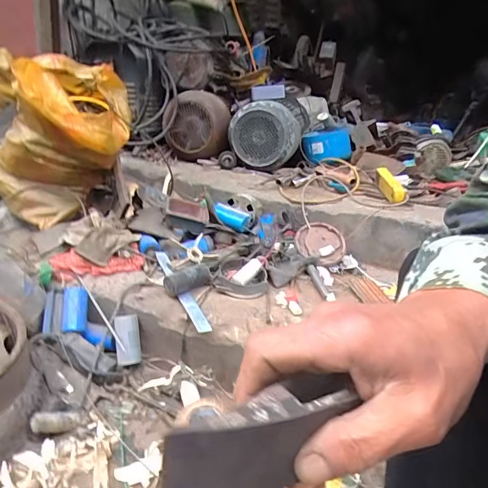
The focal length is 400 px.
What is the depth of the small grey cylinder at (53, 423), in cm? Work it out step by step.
Endpoints: (29, 423), (81, 421)
Physical size ≈ 9.2 cm
Size in the image = √((81 - 29)² + (423 - 421)²) = 52 px
Distance = focal length × physical size / size in the image = 400 × 9.2 / 52 = 70.8 cm
